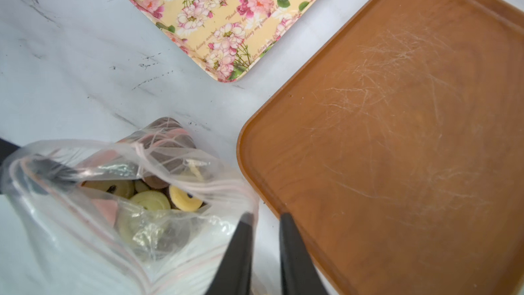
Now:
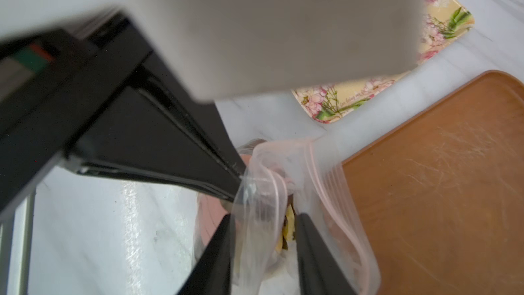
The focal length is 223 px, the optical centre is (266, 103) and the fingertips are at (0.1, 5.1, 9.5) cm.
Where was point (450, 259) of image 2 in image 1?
[382, 173]
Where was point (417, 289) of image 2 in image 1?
[350, 211]
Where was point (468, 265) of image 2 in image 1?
[401, 173]
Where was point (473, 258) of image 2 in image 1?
[406, 164]
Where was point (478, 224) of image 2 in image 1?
[409, 129]
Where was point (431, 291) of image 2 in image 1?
[364, 209]
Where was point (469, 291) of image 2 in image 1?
[404, 197]
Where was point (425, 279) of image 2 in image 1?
[357, 200]
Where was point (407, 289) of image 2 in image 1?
[339, 215]
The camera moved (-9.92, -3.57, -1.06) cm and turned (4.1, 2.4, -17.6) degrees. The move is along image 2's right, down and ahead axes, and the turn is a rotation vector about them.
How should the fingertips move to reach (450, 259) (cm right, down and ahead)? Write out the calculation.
Same point in image 1: (382, 173)
Lens distortion: small
Without the rotation = (382, 173) rotated by (-4.1, -2.4, 17.6) degrees = (345, 220)
Shift in x = 345 - 450 = -105 px
Pixels from centre = 345 - 266 = 79 px
Depth = (focal length · move right - pixels from centre · move ahead) / shift = (223 · (-9.92) - 79 · (-1.06)) / (-105) = (-2212.16 - (-83.74)) / (-105) = -2128.42 / (-105) = 20.3 cm
Right of the camera ≈ 16.8 cm
Down from the camera ≈ 13.4 cm
Offset = (right, down, depth) - fingertips = (16.8, 13.4, 20.3) - (0.1, 5.1, 9.5) = (16.7, 8.3, 10.8) cm
Would closing now pinch that exact spot? no
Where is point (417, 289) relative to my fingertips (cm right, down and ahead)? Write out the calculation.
Same point in image 1: (350, 211)
Lens distortion: small
Without the rotation = (350, 211) rotated by (-4.1, -2.4, 17.6) degrees = (303, 250)
Shift in x = 303 - 417 = -114 px
Pixels from centre = 303 - 266 = 37 px
Depth = (focal length · move right - pixels from centre · move ahead) / shift = (223 · (-9.92) - 37 · (-1.06)) / (-114) = (-2212.16 - (-39.22)) / (-114) = -2172.94 / (-114) = 19.1 cm
Right of the camera ≈ 13.0 cm
Down from the camera ≈ 14.9 cm
Offset = (right, down, depth) - fingertips = (13.0, 14.9, 19.1) - (0.1, 5.1, 9.5) = (12.9, 9.8, 9.6) cm
Would closing now pinch that exact spot? no
